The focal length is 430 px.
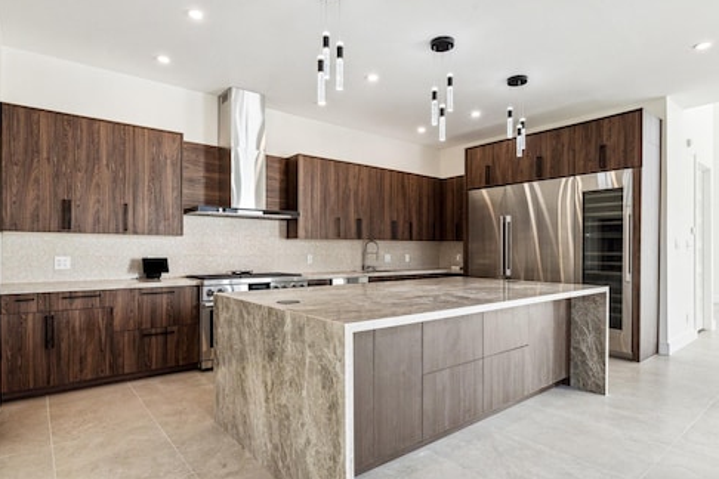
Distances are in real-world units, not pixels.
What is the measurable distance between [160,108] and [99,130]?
2.43ft

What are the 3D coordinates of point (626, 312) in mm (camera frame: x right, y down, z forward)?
(2719, 754, 4389)

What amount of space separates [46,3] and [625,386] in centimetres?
519

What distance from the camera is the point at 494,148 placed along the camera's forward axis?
550 cm

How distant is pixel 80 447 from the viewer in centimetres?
241

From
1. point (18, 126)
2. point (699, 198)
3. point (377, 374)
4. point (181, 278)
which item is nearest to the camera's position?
point (377, 374)

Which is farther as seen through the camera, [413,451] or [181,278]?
[181,278]

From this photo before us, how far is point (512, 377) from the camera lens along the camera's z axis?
9.65ft

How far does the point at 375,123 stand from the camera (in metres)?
5.72

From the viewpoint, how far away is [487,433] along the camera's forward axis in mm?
2645

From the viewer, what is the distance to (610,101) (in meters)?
4.84

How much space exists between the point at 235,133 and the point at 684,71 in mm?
4294

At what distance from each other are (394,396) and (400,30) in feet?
8.50

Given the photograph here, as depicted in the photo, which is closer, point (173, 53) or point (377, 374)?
point (377, 374)

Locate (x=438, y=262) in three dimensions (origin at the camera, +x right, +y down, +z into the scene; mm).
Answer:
(1290, 386, 7020)

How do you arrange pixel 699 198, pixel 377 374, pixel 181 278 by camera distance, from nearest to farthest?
pixel 377 374
pixel 181 278
pixel 699 198

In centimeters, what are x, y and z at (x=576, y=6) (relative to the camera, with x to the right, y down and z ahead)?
(144, -155, 293)

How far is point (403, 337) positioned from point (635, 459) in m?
1.45

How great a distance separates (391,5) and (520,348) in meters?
2.50

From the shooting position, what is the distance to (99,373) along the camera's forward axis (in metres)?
3.40

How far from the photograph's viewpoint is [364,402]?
82.1 inches

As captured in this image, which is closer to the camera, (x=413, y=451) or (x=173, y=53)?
(x=413, y=451)

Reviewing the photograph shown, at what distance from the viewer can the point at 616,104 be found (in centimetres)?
495
